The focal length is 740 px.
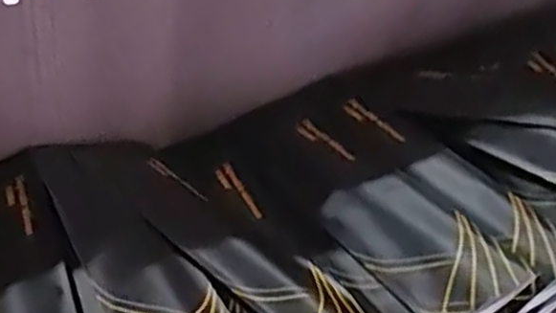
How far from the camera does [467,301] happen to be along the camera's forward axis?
18.54 inches

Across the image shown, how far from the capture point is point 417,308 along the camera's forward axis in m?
0.486

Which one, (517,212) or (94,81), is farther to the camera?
(94,81)

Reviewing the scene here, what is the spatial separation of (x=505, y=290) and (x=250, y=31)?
29.2 centimetres

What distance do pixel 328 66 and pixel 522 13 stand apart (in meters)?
0.210

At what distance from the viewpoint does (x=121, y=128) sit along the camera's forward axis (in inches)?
25.15

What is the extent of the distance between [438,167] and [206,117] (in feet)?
0.698

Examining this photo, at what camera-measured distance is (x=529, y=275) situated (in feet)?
1.596

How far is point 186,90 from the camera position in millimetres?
643

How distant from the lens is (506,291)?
1.572ft

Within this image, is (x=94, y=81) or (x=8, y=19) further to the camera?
(x=94, y=81)

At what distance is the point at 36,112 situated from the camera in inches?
23.14

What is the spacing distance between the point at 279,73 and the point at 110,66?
0.530 feet

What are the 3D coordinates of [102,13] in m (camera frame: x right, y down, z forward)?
(-0.133, -0.109, 0.549)

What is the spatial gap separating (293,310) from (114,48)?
0.824ft

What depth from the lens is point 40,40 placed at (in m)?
0.543

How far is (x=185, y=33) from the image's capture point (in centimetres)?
59.9

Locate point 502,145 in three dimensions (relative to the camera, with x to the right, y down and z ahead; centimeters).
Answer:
(16.8, -0.9, 57.6)

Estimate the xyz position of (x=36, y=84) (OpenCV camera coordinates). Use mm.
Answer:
(-192, -57, 569)

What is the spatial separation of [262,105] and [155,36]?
0.445 feet
